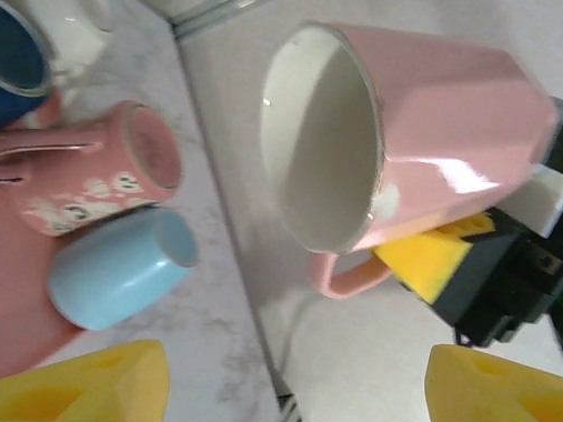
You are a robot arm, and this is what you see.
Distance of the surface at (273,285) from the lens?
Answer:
It's about 31.6 inches away.
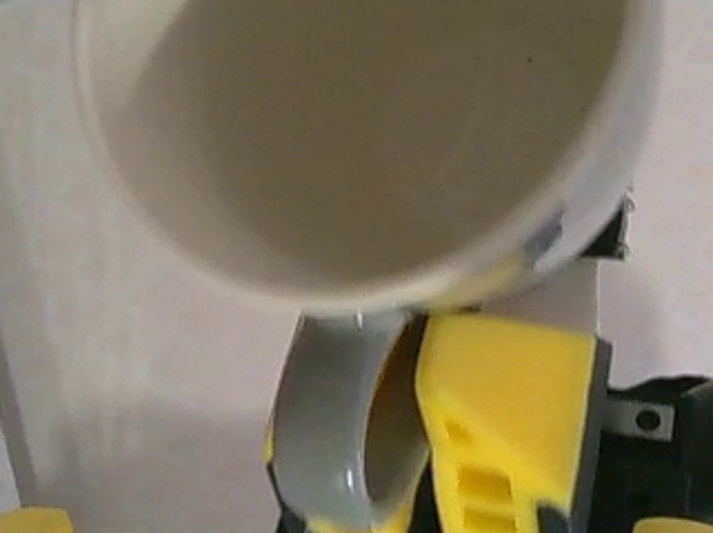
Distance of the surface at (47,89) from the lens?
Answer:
It's about 30.5 inches away.
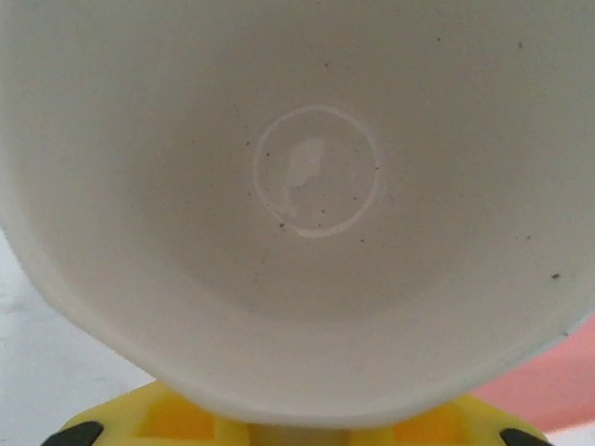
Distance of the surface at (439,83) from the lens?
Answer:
It's about 3.8 inches away.
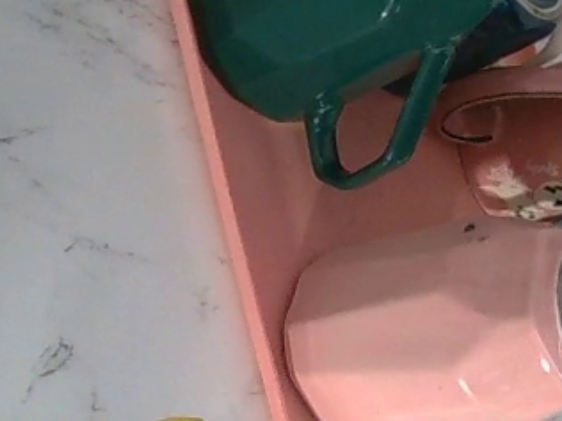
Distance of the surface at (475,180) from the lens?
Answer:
It's about 15.0 inches away.
